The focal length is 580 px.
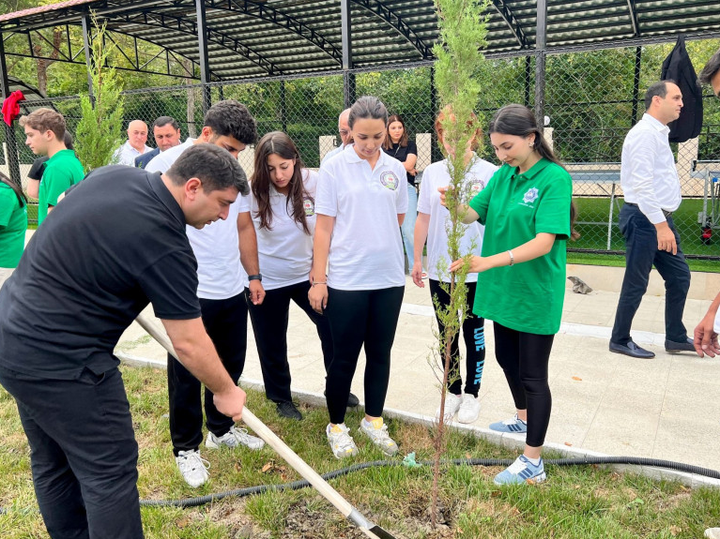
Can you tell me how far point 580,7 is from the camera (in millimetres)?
12084

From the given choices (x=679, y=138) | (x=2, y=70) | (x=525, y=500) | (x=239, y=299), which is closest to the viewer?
(x=525, y=500)

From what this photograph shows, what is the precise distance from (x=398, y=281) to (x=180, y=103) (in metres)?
20.3

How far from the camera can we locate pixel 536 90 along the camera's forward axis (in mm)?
6417

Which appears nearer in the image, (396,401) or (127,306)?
(127,306)

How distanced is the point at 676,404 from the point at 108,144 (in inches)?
199

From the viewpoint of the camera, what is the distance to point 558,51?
6276mm

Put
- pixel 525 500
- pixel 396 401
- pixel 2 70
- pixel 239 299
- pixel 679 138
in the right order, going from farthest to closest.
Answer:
pixel 2 70 → pixel 679 138 → pixel 396 401 → pixel 239 299 → pixel 525 500

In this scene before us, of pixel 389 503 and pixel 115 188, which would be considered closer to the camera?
pixel 115 188

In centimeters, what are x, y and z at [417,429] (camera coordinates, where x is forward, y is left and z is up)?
(385, -38, -107)

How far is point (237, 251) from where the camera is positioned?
11.5 feet

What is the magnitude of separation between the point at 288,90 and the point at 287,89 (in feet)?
0.27

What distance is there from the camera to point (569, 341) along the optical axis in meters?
5.58

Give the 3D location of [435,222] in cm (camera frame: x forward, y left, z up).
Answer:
(393, -51, 32)

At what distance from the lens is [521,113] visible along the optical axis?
9.75ft

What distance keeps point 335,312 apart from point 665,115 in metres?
3.36

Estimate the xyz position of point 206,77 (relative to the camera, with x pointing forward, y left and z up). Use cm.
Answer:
(958, 252, 316)

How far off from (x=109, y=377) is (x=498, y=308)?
6.46 ft

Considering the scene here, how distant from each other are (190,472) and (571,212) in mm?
2566

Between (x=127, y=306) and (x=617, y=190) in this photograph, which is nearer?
(x=127, y=306)

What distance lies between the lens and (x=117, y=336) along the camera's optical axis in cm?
224

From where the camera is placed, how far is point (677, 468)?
313 centimetres

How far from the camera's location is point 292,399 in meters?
4.42
